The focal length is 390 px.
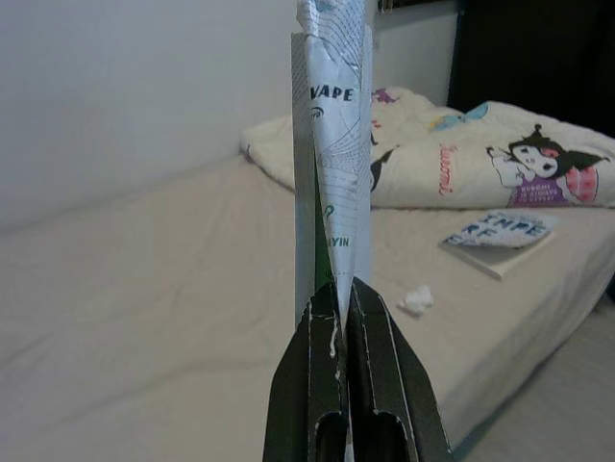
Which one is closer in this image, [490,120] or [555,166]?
[555,166]

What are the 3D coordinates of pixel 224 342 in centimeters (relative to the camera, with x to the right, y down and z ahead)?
(-14.0, 17.8, 63.1)

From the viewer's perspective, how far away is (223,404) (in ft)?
1.785

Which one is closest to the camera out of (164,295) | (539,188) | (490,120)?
(164,295)

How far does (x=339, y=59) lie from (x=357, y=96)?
11mm

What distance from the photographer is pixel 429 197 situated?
905 millimetres

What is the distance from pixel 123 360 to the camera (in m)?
0.612

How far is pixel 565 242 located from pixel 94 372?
0.893m

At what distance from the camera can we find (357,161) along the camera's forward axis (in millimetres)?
107

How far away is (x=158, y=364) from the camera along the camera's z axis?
60.3 cm

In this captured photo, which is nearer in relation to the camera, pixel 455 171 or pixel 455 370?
pixel 455 370

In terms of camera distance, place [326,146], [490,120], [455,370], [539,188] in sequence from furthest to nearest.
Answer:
1. [490,120]
2. [539,188]
3. [455,370]
4. [326,146]

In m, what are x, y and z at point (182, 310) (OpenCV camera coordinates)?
(-0.229, 0.140, 0.696)

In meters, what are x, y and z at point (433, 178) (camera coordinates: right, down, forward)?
(0.278, -0.119, 0.895)

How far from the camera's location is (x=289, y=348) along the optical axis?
0.079 meters

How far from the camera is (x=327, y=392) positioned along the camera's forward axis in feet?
0.229

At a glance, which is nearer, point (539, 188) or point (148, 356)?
point (148, 356)

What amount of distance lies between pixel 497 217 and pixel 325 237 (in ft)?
2.813

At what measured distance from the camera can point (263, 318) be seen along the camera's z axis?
0.671m

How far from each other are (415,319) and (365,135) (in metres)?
0.583

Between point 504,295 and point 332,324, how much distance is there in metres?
0.692

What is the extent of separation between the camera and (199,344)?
63.2cm

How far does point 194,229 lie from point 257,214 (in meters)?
0.148
